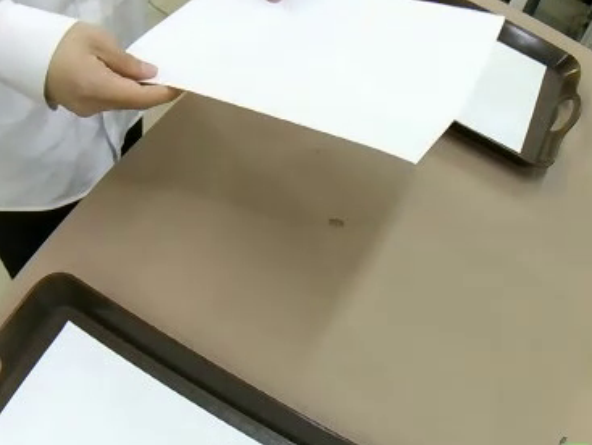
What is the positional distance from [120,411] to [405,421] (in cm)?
25.8

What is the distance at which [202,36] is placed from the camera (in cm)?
50.6

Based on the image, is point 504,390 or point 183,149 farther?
point 183,149

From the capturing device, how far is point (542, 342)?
573 millimetres

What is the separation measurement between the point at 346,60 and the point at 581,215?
16.17 inches

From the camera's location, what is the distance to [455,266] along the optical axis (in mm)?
610

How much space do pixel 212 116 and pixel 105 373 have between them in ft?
1.07

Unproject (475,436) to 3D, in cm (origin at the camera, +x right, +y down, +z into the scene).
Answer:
(16.8, 20.1, 50.7)

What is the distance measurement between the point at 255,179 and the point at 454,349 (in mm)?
276

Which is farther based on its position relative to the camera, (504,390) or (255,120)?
(255,120)

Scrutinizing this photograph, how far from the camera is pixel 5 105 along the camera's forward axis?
1.838 feet

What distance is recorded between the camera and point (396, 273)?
0.59 m

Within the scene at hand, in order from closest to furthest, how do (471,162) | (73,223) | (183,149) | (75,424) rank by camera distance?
(75,424) → (73,223) → (183,149) → (471,162)

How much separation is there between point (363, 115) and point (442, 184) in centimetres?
28.6

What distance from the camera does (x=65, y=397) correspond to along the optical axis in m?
0.47

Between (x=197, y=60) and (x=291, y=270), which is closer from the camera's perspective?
(x=197, y=60)

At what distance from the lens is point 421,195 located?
25.89 inches

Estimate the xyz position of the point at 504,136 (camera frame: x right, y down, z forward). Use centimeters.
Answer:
(27.1, -11.8, 73.1)

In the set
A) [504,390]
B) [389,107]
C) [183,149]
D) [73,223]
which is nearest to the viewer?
[389,107]

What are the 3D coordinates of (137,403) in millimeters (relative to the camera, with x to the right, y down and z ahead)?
(-140, 154, 480)

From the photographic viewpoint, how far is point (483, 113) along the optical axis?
748mm

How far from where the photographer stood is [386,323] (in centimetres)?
56.3

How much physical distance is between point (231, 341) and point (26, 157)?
32.5 cm
